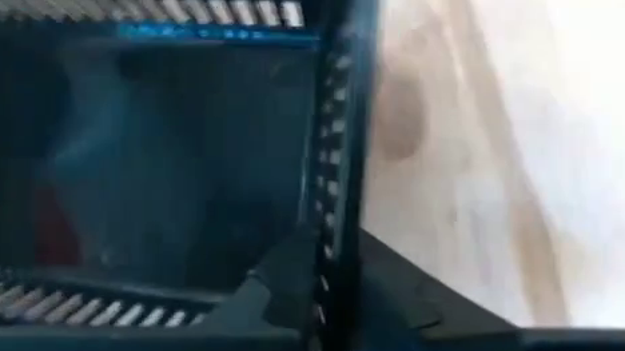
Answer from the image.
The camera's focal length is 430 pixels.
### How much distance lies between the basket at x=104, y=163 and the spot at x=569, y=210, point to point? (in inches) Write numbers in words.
Six inches.

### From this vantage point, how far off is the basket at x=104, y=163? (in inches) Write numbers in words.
Six inches.

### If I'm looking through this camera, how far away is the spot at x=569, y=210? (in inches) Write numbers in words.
Five inches.

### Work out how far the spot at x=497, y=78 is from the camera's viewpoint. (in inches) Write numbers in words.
Five inches.

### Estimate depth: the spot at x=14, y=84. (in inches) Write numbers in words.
Six inches.

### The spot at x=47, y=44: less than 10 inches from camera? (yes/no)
Yes.

